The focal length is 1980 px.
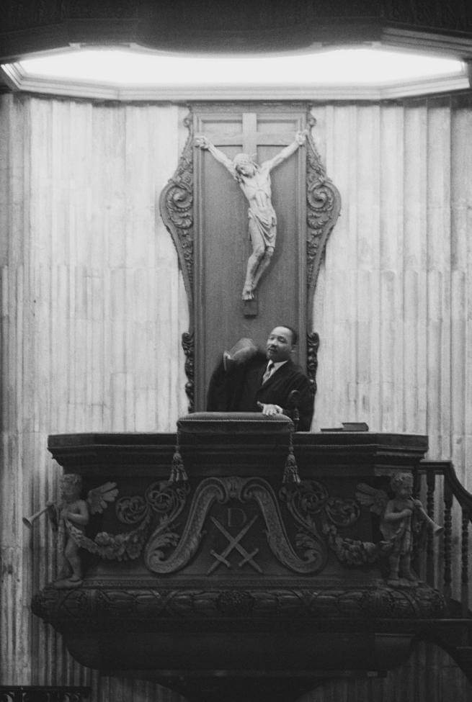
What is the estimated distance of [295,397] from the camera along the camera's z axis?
1384 centimetres

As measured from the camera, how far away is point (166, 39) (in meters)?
14.1

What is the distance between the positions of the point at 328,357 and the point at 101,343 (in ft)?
5.59

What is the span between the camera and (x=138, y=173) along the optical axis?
15062 mm

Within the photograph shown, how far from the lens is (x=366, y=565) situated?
1294 centimetres

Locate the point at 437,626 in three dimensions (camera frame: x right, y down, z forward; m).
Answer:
(1.38, 1.89, 13.62)

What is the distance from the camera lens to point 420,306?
14.9 m

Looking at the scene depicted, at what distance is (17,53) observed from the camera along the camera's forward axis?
46.3 ft

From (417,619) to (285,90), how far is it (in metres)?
4.38

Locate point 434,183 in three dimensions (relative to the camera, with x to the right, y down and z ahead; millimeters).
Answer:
(1504, -1269, 14984)

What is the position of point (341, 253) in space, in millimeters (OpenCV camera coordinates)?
(802, -736, 15000)

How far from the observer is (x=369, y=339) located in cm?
1491

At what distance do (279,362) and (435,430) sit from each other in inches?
55.7

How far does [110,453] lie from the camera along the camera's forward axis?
13023mm

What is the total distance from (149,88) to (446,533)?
409 cm

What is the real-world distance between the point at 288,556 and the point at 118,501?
118 centimetres

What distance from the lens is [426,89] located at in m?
14.9

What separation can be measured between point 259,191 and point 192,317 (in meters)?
1.08
